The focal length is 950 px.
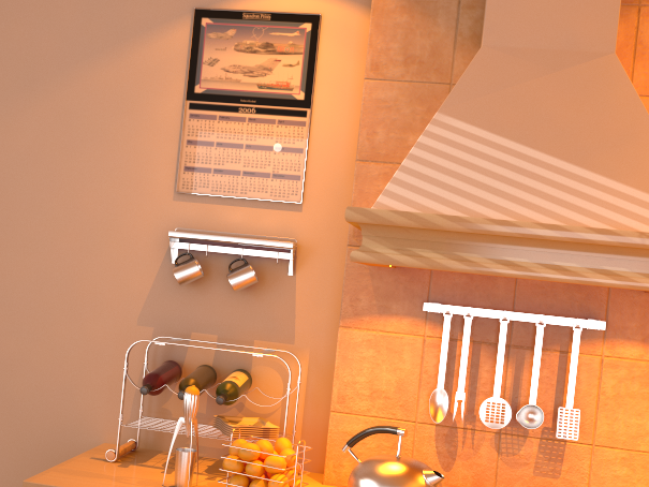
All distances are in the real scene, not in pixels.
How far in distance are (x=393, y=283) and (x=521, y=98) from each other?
672mm

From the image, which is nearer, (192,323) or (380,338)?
(380,338)

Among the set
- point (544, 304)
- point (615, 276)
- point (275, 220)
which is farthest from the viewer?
point (275, 220)

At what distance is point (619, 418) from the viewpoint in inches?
108

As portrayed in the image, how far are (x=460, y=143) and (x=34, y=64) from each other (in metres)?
1.55

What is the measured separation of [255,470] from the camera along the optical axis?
2532mm

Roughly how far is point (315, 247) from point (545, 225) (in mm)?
944

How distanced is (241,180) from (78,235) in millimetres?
582

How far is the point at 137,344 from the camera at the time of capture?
3.08m

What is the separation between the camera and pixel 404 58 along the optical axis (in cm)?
286

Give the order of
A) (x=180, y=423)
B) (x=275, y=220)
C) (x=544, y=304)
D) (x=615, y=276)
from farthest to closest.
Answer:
(x=275, y=220) → (x=544, y=304) → (x=180, y=423) → (x=615, y=276)

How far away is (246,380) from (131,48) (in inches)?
45.5

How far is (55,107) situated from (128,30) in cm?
36

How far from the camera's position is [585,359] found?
9.06 feet

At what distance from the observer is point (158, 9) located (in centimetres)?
312

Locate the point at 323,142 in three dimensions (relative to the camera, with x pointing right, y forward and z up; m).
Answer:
(0.00, 3.03, 0.32)

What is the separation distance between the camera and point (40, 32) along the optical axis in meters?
3.17

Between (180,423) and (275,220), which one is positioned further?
(275,220)

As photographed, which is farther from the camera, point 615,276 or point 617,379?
point 617,379

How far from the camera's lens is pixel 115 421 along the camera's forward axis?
3081mm

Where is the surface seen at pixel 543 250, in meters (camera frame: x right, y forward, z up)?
(0.51, 2.29, -0.02)

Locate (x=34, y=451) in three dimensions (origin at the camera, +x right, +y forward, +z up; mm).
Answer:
(-971, 3113, -696)

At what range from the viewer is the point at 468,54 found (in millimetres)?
2841
